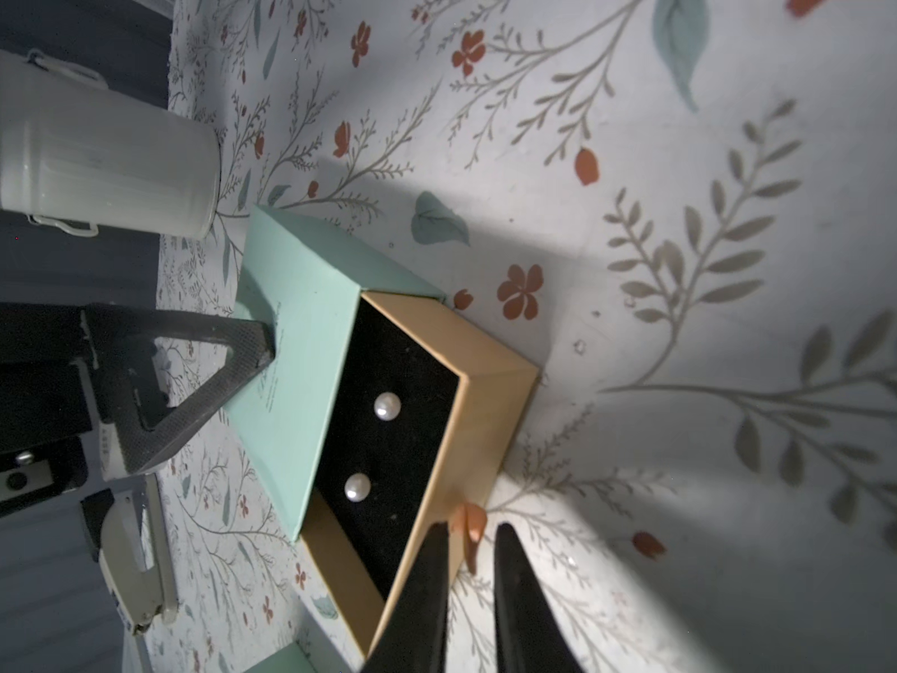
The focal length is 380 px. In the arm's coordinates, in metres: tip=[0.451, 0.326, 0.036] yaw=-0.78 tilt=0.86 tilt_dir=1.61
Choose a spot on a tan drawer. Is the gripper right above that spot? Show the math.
Tan drawer: at (488, 396)
Spot straight below the gripper: (526, 517)
Offset right in the image ≈ 0.004 m
Offset up in the image ≈ 0.035 m
Image right, in the arm's axes = (cos(yaw), sin(yaw)) = (cos(-0.78), sin(-0.78)) = (0.711, -0.703)
Image up, in the arm's axes = (-sin(yaw), cos(yaw)) = (0.703, 0.711)
Move = offset right × image right + offset up × image up = 0.004 × (0.711, -0.703) + 0.035 × (0.703, 0.711) = (0.027, 0.022) m
Goal = tip + move = (0.451, 0.326) + (0.027, 0.022) = (0.478, 0.348) m
Distance to move = √(0.027² + 0.022²) = 0.035 m
Lined up (within 0.02 m)? 0.035 ≥ 0.02, so no
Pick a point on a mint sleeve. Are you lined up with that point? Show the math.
Mint sleeve: at (296, 349)
Spot straight below the gripper: (526, 517)
Offset right in the image ≈ -0.070 m
Offset up in the image ≈ 0.047 m
Image right, in the arm's axes = (cos(yaw), sin(yaw)) = (cos(-0.78), sin(-0.78)) = (0.711, -0.703)
Image up, in the arm's axes = (-sin(yaw), cos(yaw)) = (0.703, 0.711)
Move = offset right × image right + offset up × image up = -0.070 × (0.711, -0.703) + 0.047 × (0.703, 0.711) = (-0.017, 0.083) m
Goal = tip + move = (0.451, 0.326) + (-0.017, 0.083) = (0.434, 0.409) m
Distance to move = √((-0.017)² + 0.083²) = 0.085 m
Lined up (within 0.02 m)? 0.085 ≥ 0.02, so no
